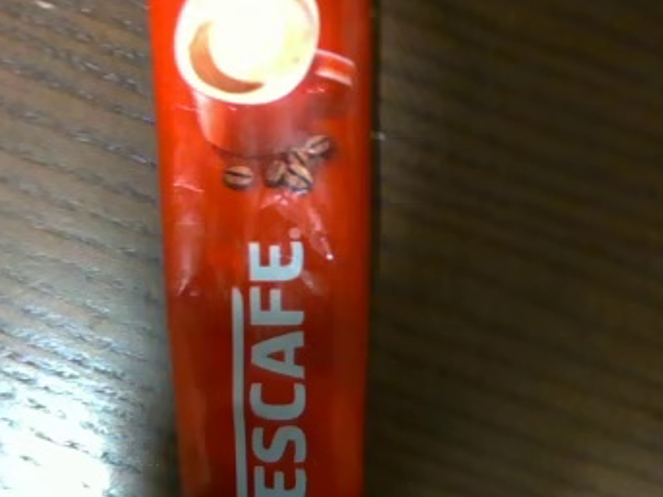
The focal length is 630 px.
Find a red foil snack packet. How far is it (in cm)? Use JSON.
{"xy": [259, 47], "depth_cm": 7.7}
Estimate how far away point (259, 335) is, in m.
0.08
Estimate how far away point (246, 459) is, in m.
0.09
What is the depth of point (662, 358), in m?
0.10
